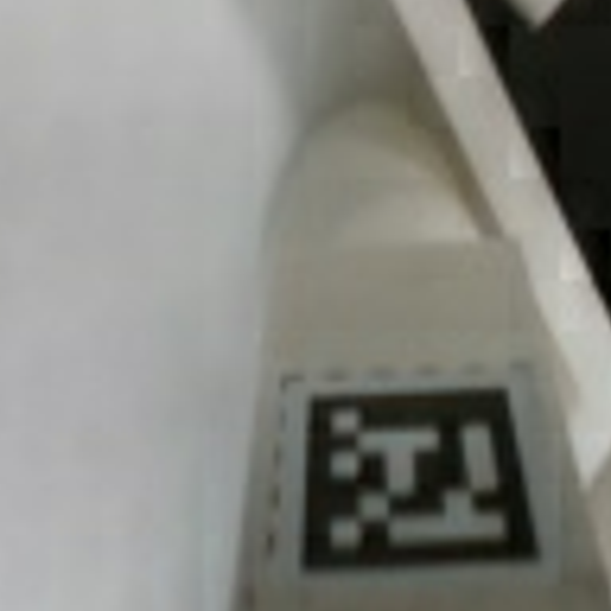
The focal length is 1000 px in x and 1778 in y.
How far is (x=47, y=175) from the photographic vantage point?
15.3cm

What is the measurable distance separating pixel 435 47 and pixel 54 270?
0.063 metres

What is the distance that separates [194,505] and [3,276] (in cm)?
3.6

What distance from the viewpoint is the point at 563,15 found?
0.158 metres

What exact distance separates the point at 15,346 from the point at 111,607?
2.9cm

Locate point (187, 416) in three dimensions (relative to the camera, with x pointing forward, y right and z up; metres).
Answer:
(0.164, -0.019, -0.010)

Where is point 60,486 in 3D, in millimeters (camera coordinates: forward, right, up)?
(163, -39, -16)

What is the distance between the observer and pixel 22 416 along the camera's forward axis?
160 millimetres

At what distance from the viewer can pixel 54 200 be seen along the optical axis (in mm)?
154

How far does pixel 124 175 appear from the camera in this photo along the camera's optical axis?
155 millimetres

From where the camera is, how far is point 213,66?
153 millimetres

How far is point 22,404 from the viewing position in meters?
0.160

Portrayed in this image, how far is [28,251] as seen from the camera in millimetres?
155

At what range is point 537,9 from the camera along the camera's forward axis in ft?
0.423

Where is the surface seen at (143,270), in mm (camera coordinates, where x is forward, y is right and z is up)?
(158, -25, 3)

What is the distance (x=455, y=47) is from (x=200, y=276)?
0.050 metres
